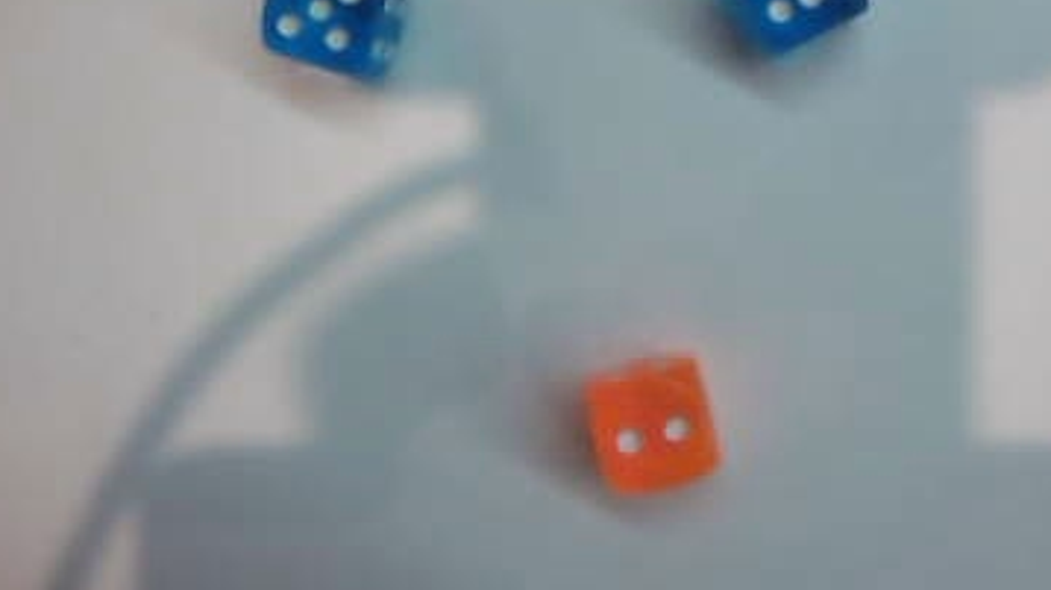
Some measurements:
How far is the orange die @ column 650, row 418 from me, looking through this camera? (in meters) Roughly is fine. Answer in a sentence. Relative to the camera, the orange die @ column 650, row 418 sits at a depth of 0.13 m.
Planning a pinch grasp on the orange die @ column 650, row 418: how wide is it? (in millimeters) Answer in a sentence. The orange die @ column 650, row 418 is approximately 12 mm in width.
